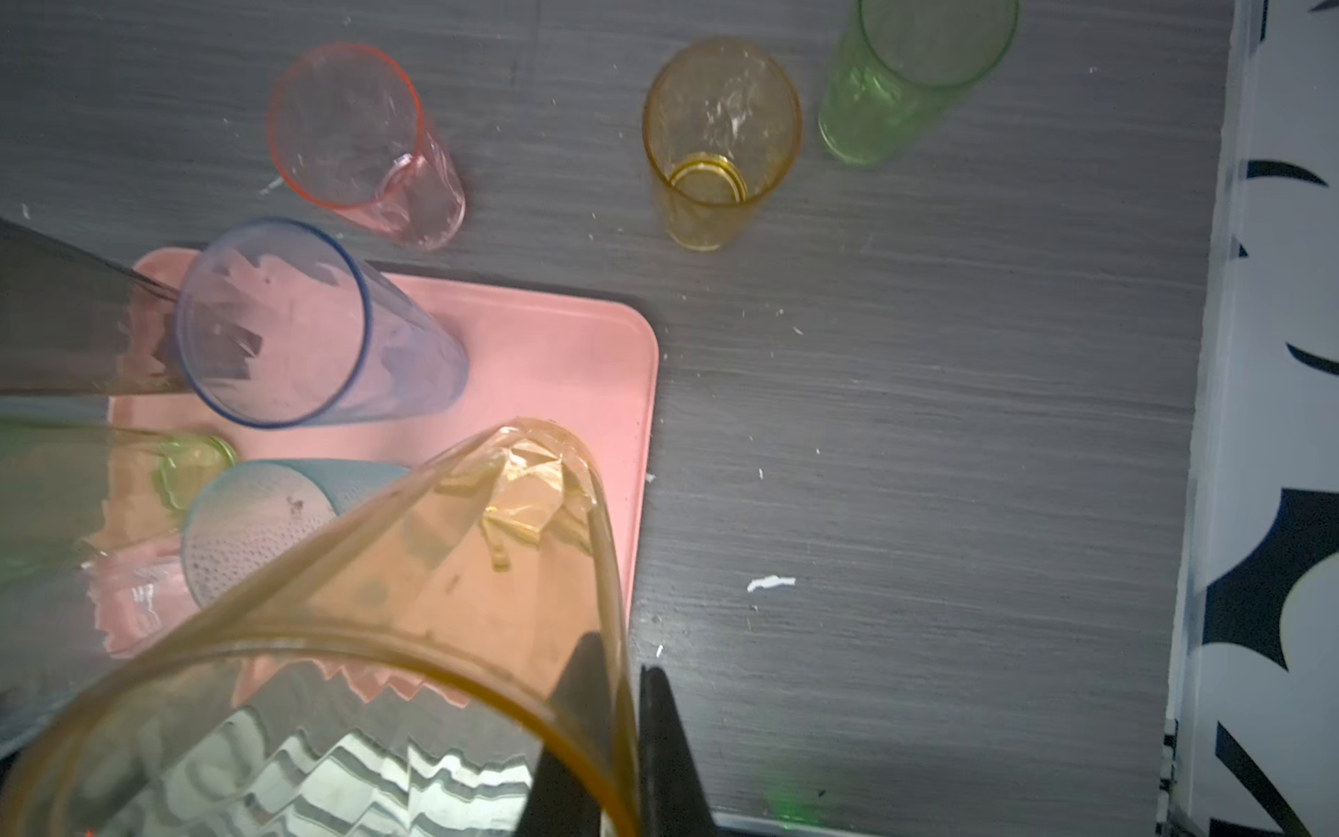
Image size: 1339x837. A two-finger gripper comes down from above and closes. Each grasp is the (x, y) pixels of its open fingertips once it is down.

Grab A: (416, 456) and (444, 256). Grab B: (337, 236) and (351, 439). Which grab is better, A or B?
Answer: B

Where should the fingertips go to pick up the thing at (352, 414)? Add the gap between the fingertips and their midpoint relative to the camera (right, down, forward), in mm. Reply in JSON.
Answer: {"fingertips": [[313, 441], [344, 239]], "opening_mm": 90, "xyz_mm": [-148, -36, 219]}

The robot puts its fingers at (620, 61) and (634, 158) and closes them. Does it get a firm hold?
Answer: No

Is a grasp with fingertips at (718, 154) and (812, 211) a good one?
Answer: Yes

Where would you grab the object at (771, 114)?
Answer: [[638, 204], [791, 204]]

